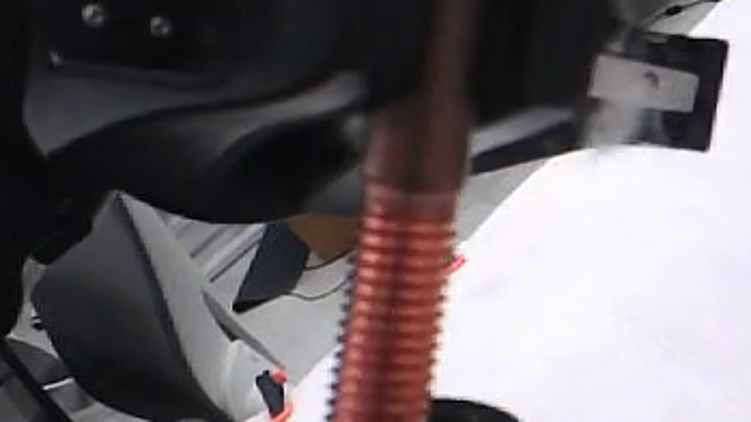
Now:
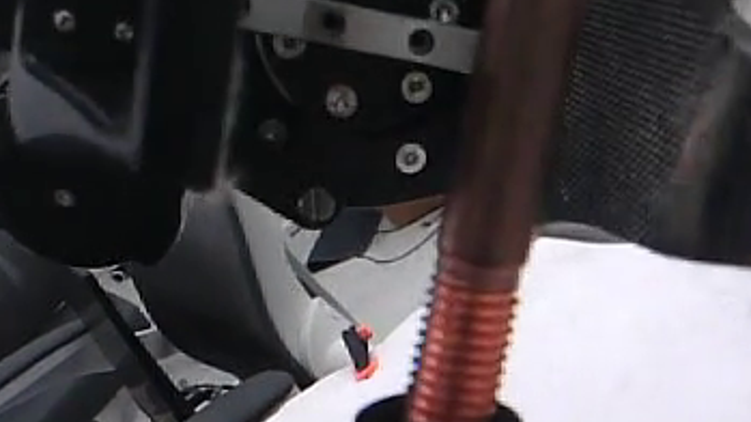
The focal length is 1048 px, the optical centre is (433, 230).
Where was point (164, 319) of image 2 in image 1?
[81, 368]
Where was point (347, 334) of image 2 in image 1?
[260, 380]
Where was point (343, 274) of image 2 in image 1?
[269, 314]
